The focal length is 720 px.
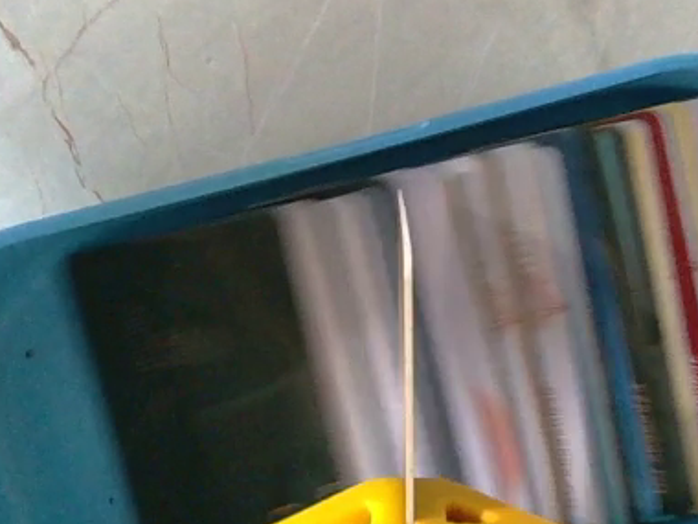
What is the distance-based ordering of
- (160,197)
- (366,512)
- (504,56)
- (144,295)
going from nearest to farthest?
(366,512)
(160,197)
(144,295)
(504,56)

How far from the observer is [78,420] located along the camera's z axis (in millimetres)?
161

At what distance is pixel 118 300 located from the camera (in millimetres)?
149

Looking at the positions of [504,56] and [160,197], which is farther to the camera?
[504,56]

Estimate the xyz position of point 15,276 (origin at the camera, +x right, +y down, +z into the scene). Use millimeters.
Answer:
(-67, 3, 150)

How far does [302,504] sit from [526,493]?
45mm

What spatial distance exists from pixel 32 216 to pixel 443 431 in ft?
0.33

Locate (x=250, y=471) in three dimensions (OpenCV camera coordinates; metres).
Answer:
(-0.020, 0.042, 0.147)

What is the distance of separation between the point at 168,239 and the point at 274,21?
2.25 inches

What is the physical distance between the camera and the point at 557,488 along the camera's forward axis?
5.72 inches

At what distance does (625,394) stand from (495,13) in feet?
0.30

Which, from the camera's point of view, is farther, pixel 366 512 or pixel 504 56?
pixel 504 56

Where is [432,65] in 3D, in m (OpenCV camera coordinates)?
(0.020, -0.046, 0.168)

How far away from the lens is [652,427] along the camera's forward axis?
0.15 meters

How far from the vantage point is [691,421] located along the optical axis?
0.15 metres

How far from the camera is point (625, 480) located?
14.8 cm

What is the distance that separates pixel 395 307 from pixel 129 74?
79 mm

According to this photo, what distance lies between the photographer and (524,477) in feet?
0.47

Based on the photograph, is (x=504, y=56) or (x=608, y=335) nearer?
(x=608, y=335)

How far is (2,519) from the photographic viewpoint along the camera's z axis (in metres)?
0.15

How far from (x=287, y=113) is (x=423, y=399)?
2.83 inches

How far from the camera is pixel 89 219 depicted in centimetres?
12.5

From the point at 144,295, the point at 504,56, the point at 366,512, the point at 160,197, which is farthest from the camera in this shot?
the point at 504,56
